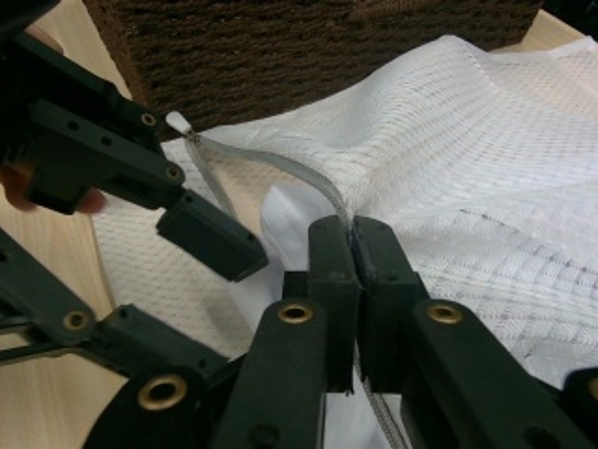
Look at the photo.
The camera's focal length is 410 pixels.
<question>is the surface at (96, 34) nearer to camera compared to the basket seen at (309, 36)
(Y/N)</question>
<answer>N.</answer>
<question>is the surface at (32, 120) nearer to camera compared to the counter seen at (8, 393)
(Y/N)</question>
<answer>Y.</answer>
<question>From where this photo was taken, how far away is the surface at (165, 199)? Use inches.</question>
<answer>5.8 in.</answer>
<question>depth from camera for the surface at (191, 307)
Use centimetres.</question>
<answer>22.5 cm.</answer>
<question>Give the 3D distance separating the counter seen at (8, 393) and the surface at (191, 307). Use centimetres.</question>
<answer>9.1 cm.</answer>
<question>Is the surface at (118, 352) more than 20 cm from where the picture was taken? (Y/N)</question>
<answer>N.</answer>
